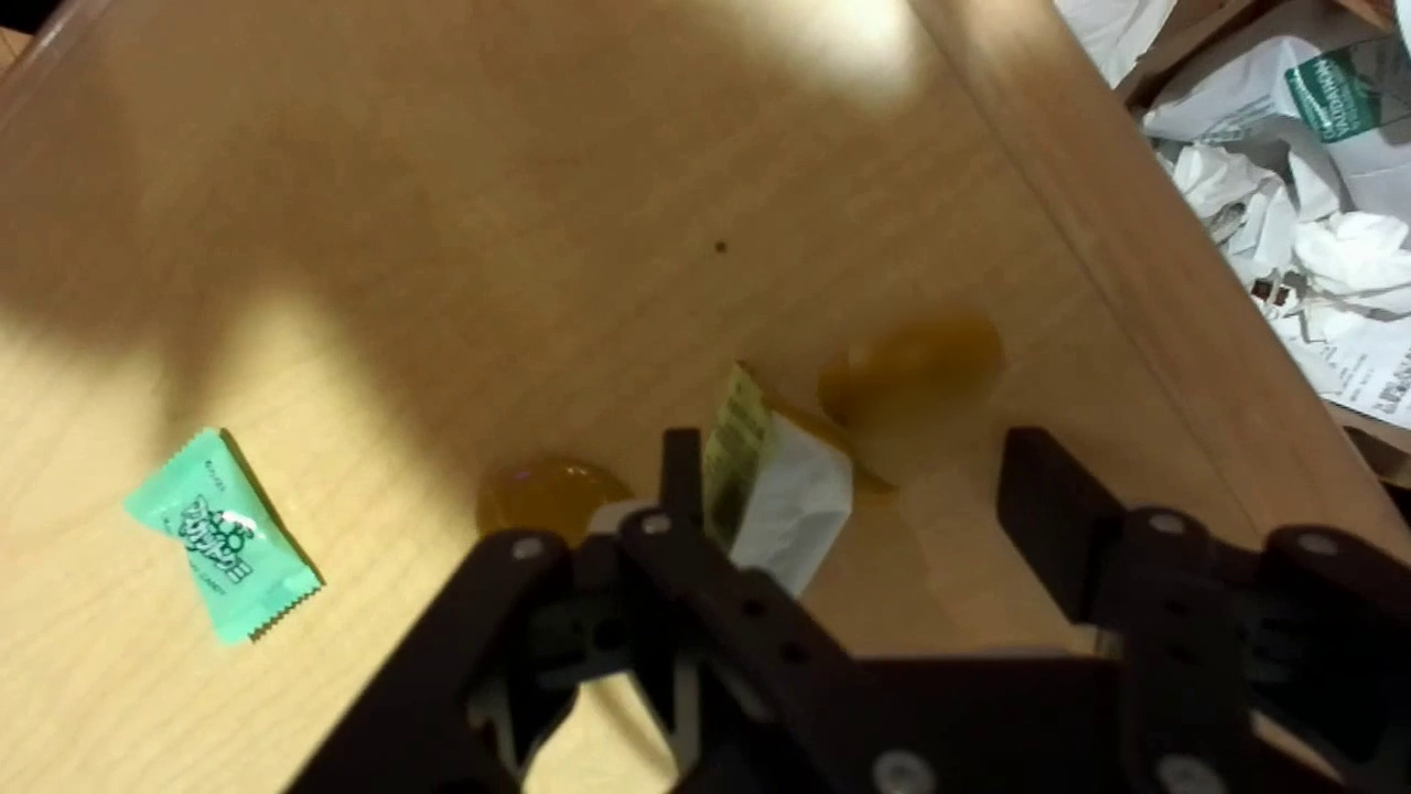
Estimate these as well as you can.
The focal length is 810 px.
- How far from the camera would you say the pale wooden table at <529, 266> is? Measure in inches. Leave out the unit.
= 8.0
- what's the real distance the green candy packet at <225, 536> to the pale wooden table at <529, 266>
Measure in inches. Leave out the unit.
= 4.8
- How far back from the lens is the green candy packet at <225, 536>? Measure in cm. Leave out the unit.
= 23.2
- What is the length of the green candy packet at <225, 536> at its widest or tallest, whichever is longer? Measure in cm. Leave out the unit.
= 5.8
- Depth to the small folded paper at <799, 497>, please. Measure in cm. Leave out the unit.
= 16.1
